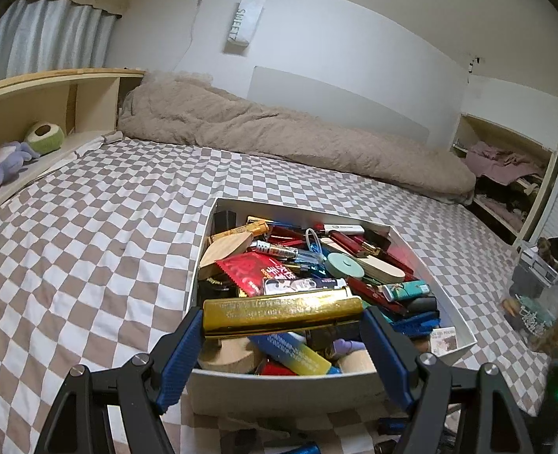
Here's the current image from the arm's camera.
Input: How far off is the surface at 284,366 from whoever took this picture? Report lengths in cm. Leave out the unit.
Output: 16.2
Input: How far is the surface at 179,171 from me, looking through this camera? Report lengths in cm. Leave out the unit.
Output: 66.4
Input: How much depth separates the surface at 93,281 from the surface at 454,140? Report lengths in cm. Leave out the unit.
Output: 104.7
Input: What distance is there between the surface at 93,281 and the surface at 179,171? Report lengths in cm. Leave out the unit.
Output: 46.9
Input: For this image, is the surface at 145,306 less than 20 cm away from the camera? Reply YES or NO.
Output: NO
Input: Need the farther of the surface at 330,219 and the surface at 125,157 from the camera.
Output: surface at 125,157
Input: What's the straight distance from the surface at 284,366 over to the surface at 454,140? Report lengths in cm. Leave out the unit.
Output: 184.3
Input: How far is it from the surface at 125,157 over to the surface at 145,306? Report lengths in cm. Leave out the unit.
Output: 60.8
